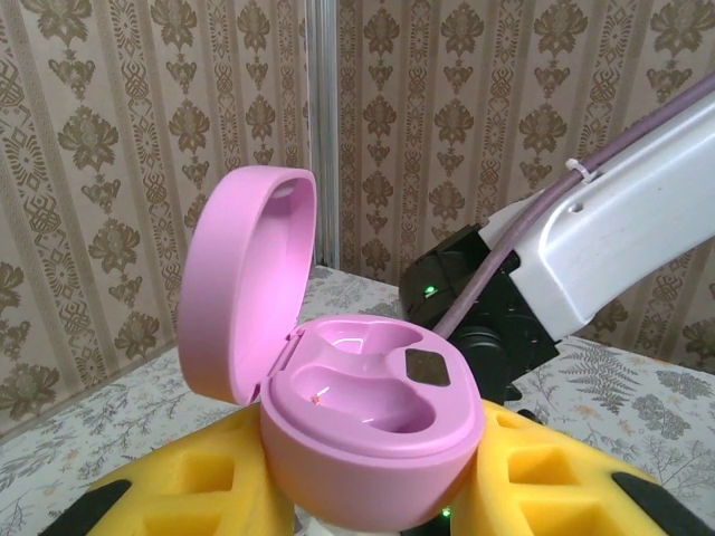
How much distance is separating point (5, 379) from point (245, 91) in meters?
0.50

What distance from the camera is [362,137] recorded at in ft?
2.68

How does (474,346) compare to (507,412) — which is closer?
(507,412)

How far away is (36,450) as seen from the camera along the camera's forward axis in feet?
1.50

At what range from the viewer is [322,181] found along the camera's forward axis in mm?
873

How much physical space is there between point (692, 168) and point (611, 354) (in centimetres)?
51.3

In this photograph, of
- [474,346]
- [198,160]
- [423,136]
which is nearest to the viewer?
[474,346]

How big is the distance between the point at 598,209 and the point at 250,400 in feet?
0.58

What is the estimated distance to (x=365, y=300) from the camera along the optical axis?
0.76 meters

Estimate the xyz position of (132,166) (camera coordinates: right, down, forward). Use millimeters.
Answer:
(-297, -132, 560)

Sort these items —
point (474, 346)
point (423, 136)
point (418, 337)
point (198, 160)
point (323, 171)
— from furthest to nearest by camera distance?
point (323, 171) > point (423, 136) > point (198, 160) > point (474, 346) > point (418, 337)

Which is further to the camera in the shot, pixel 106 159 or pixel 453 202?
pixel 453 202

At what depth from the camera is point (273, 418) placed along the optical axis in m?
0.07

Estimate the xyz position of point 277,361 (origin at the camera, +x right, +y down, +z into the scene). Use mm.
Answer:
(-16, 18, 83)

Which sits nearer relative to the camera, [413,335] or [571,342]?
[413,335]

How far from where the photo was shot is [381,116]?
78.1 centimetres

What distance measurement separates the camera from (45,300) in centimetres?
50.5

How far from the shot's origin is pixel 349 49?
0.77 metres

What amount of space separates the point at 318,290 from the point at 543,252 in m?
0.62

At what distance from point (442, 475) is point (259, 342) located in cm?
4.3

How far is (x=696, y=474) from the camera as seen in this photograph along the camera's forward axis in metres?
0.44

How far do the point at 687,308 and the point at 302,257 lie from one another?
71.0cm

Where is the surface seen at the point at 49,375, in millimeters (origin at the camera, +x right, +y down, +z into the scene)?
(-383, 132, 529)
